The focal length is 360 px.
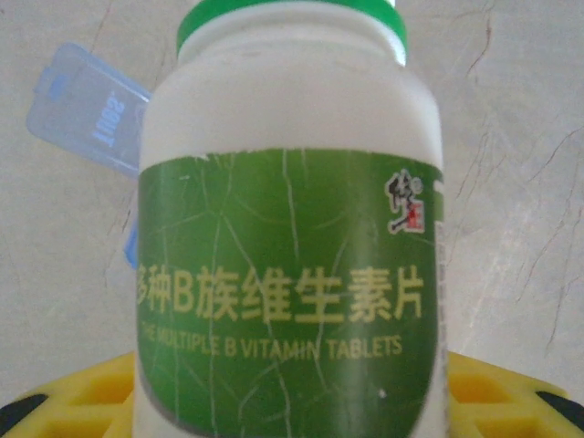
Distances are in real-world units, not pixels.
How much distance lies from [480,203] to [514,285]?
36mm

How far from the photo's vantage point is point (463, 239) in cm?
14.7

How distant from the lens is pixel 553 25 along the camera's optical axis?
158 millimetres

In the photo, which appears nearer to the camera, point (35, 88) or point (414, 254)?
point (414, 254)

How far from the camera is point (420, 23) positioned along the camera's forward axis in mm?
156

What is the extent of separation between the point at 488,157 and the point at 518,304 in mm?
62

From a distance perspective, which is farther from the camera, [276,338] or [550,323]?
[550,323]

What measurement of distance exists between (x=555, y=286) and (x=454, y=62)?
0.104 metres

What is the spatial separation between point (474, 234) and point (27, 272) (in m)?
0.182

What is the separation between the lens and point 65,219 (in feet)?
0.473

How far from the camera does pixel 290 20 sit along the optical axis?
0.060 m

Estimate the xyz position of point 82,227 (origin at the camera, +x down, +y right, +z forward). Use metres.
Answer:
(0.003, -0.083, 0.144)

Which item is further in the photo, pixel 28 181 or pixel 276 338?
pixel 28 181

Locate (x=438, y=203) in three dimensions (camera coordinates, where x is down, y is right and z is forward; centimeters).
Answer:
(-0.3, 2.5, 5.9)

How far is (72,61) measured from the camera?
11.4cm

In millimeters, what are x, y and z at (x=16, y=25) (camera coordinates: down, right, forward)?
(-83, -115, 152)

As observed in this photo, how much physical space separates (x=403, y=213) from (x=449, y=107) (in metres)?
0.122

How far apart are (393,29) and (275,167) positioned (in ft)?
0.127

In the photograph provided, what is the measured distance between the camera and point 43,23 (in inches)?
5.99

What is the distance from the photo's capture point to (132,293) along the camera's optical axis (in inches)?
5.59

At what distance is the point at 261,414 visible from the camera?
49mm
